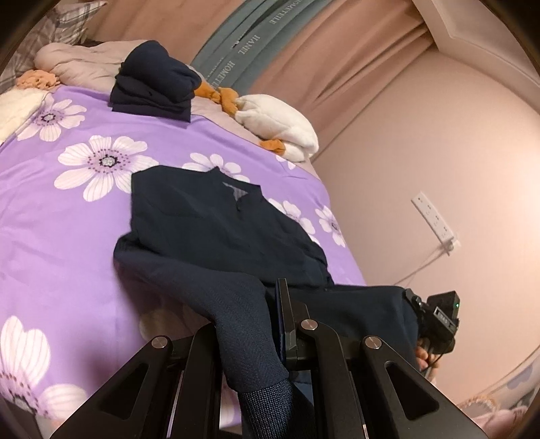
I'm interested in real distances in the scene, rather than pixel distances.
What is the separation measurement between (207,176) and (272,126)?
1.669ft

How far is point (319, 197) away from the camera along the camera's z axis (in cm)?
100.2

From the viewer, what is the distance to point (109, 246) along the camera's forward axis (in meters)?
0.251

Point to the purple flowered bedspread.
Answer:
(60, 236)

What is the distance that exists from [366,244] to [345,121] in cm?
106.3

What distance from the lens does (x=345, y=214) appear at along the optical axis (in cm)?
141.6

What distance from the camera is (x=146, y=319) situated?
231 mm

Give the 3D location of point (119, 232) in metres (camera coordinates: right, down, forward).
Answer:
(-0.245, 0.000, 0.278)

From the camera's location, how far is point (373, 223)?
48.15 inches

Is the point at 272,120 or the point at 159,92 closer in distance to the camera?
the point at 159,92

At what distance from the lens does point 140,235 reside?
0.285 m

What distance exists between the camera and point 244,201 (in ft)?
1.860

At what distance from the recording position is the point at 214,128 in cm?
68.3

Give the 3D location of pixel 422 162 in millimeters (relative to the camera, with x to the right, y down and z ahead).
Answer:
(976, -444, 1014)

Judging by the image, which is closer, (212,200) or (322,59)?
(212,200)

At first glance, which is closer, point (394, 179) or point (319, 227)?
point (319, 227)

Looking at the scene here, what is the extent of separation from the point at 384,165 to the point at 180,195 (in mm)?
1352

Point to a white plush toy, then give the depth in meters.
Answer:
(280, 125), 0.862 meters

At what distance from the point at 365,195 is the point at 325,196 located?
0.453 meters

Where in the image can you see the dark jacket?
(219, 230)
